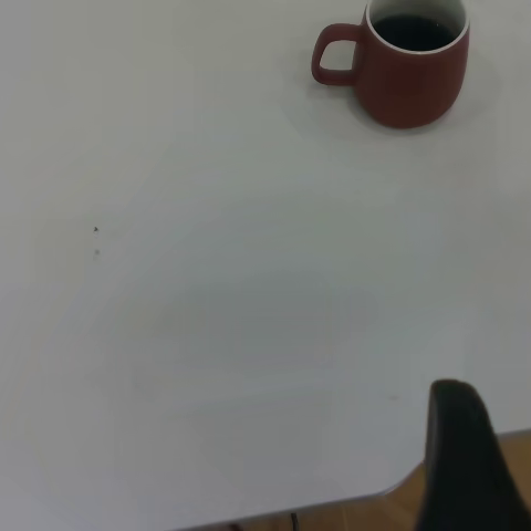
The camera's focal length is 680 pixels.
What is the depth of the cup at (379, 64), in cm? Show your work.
True span ≈ 12.4 cm
Edge pixels: (311, 64), (466, 64)
Apparent span = 466 − 311 = 155 px
Distance = focal length × true span ÷ apparent span = 680 × 12.4 ÷ 155 = 54.4 cm
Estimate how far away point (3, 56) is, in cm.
60.3
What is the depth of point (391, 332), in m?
0.49
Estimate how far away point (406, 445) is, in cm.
45.6
